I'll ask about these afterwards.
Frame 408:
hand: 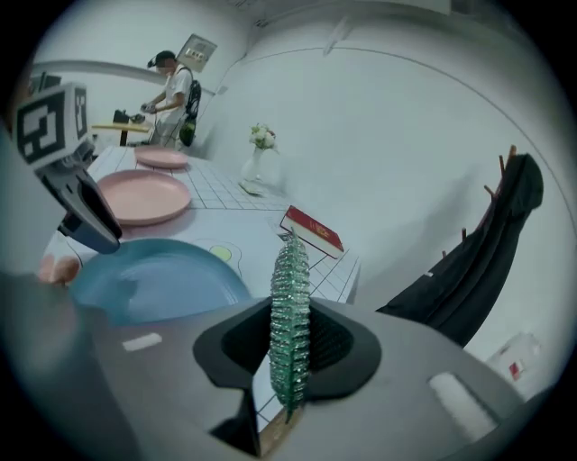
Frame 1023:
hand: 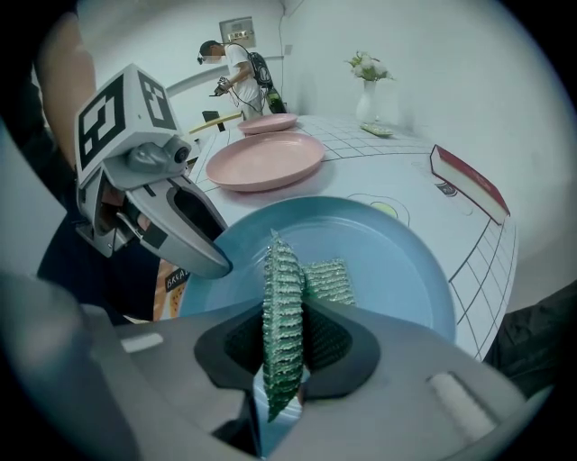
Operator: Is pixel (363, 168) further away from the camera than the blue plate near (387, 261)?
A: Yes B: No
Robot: A
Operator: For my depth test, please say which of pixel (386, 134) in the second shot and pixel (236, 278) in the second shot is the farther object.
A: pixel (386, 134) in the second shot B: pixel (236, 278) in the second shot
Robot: A
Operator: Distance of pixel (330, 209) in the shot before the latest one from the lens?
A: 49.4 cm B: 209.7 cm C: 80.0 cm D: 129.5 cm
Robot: C
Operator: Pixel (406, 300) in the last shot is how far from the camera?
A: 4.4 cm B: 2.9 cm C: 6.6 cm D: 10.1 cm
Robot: D
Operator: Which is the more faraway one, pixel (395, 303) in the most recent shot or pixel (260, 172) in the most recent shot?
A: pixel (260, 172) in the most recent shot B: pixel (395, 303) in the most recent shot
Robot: A
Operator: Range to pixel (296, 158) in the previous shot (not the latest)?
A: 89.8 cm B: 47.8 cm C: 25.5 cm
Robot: A
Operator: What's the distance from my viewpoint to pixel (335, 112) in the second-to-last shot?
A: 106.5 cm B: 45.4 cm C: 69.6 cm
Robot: C
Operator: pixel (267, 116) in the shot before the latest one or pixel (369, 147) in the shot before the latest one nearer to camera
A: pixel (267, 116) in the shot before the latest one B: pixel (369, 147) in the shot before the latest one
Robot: B
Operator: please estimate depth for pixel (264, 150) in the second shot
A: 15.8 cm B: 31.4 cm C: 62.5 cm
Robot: B
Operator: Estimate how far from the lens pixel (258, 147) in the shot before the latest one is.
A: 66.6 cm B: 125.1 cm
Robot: A
